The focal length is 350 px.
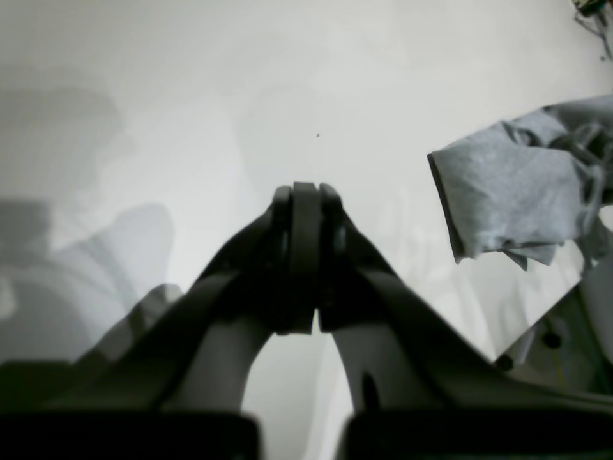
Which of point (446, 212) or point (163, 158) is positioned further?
point (446, 212)

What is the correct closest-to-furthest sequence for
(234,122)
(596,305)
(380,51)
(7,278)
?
1. (7,278)
2. (234,122)
3. (380,51)
4. (596,305)

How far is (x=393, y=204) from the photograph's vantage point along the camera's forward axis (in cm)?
36.6

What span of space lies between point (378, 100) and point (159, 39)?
0.228 metres

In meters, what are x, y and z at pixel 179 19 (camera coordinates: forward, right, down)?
(0.284, -0.105, -0.173)

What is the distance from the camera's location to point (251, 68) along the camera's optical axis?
31.3 cm

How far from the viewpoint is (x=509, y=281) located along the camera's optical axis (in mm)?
443

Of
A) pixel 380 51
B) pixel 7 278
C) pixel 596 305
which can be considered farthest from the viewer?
pixel 596 305

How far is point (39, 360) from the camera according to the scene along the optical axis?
199 millimetres

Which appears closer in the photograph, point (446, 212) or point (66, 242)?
point (66, 242)

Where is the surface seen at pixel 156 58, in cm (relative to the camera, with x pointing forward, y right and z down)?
(26.8, -11.7, -13.4)

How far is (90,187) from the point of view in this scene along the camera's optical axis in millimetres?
228

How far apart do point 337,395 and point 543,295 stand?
347mm

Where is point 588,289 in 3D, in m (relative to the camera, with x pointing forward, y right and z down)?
(1.154, 0.930, 0.198)

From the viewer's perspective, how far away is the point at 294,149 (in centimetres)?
31.9

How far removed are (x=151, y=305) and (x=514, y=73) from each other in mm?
622

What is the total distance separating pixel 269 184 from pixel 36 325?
0.188 metres

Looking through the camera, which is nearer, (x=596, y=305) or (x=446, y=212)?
(x=446, y=212)

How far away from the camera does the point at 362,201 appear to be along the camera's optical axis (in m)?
0.345

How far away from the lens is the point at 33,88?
219 mm

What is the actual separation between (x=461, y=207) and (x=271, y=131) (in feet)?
0.772

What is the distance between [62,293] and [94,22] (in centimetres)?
19.4

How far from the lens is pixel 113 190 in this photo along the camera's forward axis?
0.771 feet
